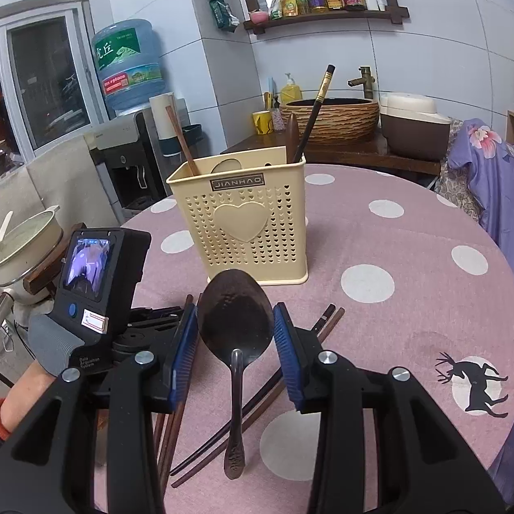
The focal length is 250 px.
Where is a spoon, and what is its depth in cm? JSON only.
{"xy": [235, 317], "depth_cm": 10.9}
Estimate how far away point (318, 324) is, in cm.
24.4
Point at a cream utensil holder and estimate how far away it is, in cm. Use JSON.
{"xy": [242, 209], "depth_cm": 25.3}
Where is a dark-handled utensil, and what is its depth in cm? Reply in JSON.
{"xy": [320, 98], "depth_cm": 19.7}
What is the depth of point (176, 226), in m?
0.50
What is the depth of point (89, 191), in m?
0.97
